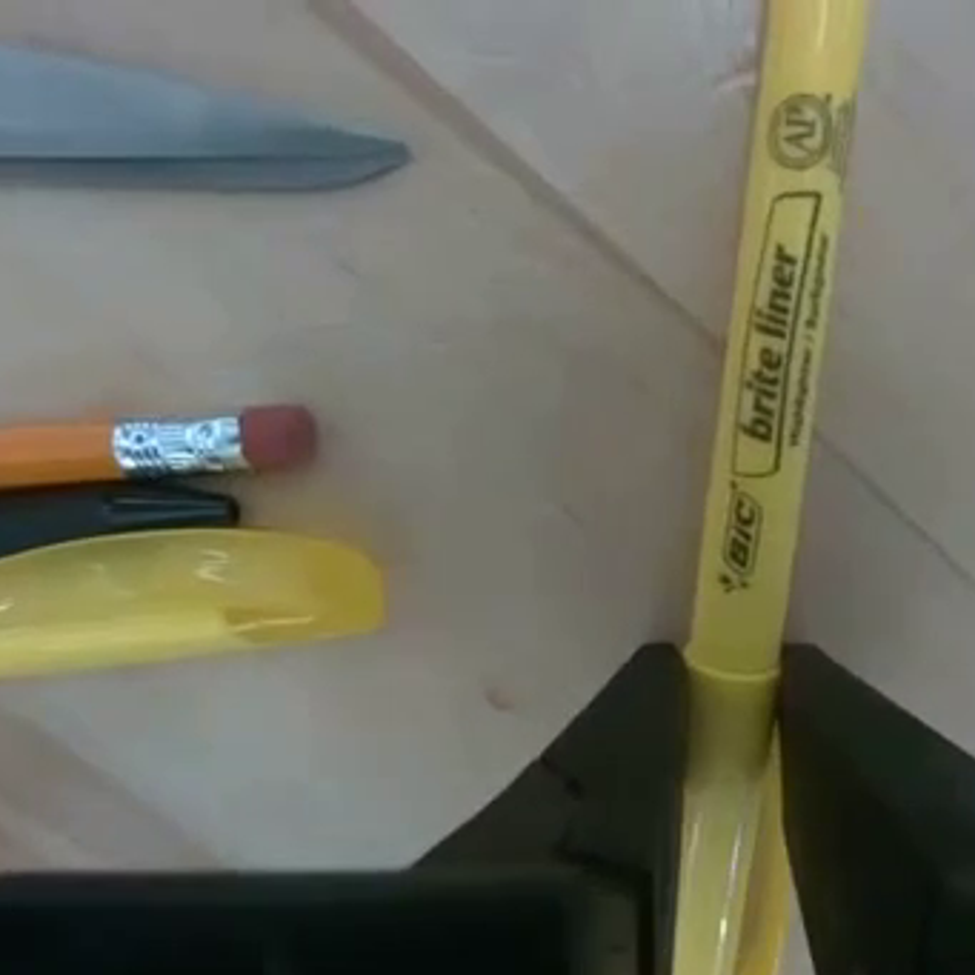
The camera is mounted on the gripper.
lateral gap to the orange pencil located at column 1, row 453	left: 8.0 cm
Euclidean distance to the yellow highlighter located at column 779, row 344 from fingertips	4.0 cm
